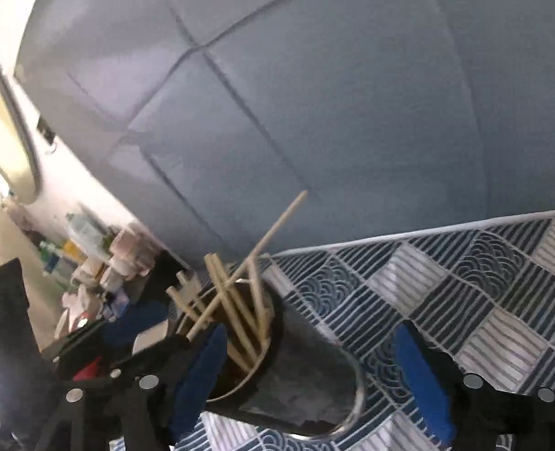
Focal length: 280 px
[request] Work out whether the cup @ (303, 379) or point (168, 151) is the more distant one.
[reply] point (168, 151)
[request] i need the depth for point (281, 253)
[reply] approx. 0.468 m
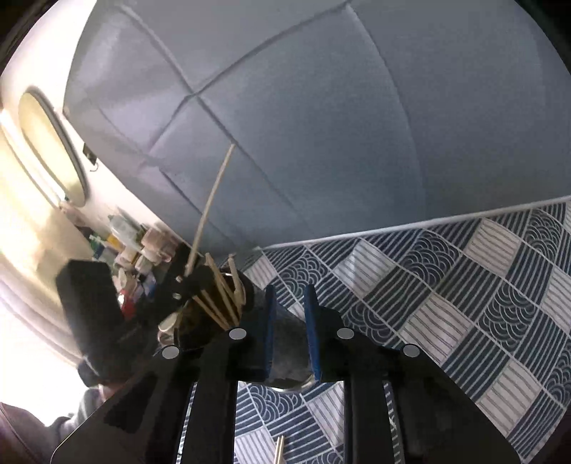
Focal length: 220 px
[request] Work out whether point (231, 338) or point (350, 317) is the more distant one.
[reply] point (350, 317)
[request] i need the depth for point (324, 328)
[reply] approx. 0.081 m
